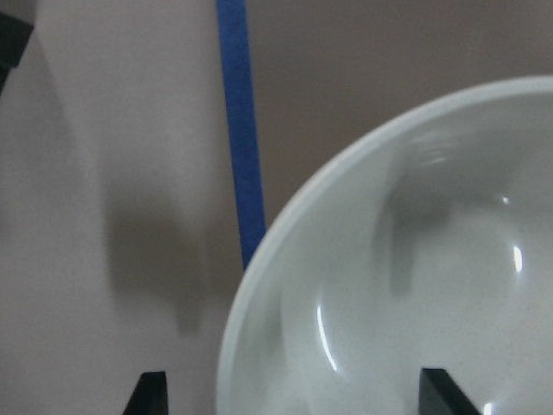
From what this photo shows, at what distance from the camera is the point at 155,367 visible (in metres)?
0.188

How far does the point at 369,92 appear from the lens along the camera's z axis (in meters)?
0.176

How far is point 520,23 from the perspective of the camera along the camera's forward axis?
17.8 cm

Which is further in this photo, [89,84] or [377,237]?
[377,237]

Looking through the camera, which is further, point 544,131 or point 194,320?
point 194,320

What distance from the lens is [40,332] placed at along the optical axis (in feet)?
0.592

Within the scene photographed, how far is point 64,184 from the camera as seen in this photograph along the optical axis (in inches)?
6.73

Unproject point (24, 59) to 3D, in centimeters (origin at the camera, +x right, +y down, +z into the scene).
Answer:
(-8.4, -4.9, 16.1)

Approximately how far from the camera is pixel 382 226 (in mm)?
186

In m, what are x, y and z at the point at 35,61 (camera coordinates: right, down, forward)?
(-0.080, -0.049, 0.162)

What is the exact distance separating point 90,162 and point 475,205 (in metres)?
0.141

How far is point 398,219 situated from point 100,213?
0.108 meters

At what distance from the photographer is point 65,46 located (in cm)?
16.2

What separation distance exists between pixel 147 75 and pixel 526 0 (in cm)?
13.4

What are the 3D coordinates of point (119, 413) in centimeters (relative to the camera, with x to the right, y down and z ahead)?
(-6.1, 8.0, 19.0)

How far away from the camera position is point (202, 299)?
18.5 cm

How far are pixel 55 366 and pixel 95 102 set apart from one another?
0.100 metres

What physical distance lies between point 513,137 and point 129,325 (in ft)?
0.495

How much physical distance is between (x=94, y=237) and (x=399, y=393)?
0.131m

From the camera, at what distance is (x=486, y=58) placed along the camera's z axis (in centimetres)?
17.9

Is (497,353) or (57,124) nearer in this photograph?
(57,124)
